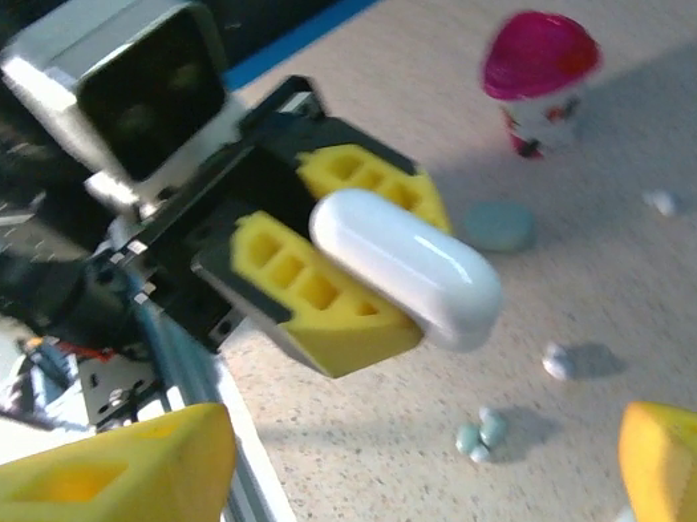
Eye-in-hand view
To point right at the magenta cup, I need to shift 10 centimeters to the right and 0 centimeters up.
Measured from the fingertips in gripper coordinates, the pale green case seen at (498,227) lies 7 centimeters to the right, 12 centimeters down and 33 centimeters forward.
